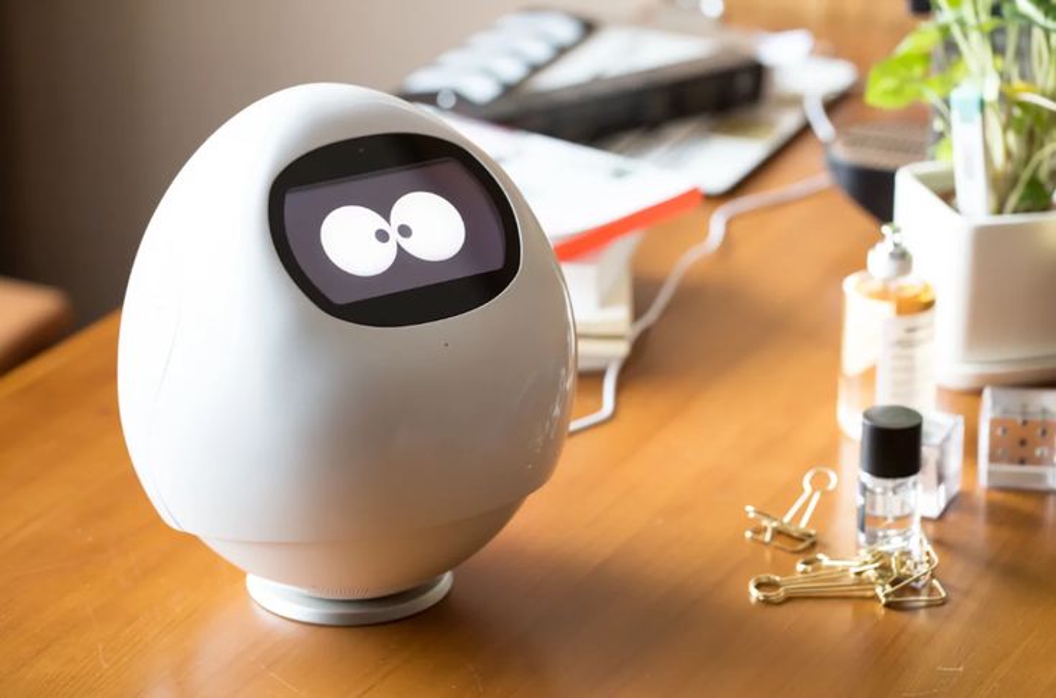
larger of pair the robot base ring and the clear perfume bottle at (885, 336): The clear perfume bottle.
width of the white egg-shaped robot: 19.7 cm.
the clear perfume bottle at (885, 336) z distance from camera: 128.4 cm.
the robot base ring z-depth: 114.8 cm.
